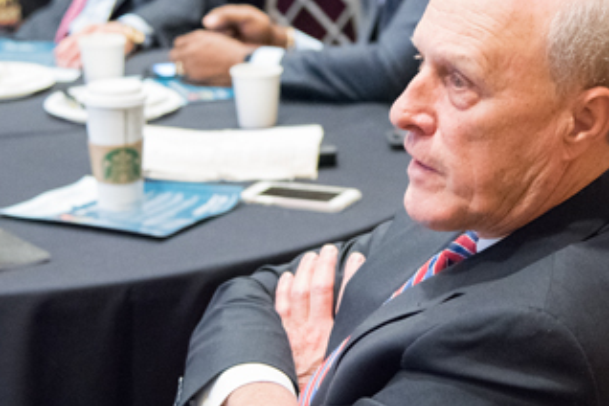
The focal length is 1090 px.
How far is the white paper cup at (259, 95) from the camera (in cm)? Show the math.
Edges: (256, 63), (256, 128)
True size ~ 12.0 cm
Size in the image = 128 - 63 = 65 px
Distance from the camera = focal length * true size / size in the image = 1090 * 12.0 / 65 = 201.2 cm
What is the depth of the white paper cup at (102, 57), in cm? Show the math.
Edges: (101, 32), (101, 79)
True size ~ 9.4 cm
Size in the image = 79 - 32 = 47 px
Distance from the camera = focal length * true size / size in the image = 1090 * 9.4 / 47 = 218.0 cm
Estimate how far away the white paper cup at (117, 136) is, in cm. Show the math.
Edges: (114, 78), (114, 211)
True size ~ 19.5 cm
Size in the image = 211 - 78 = 133 px
Distance from the camera = focal length * true size / size in the image = 1090 * 19.5 / 133 = 159.8 cm
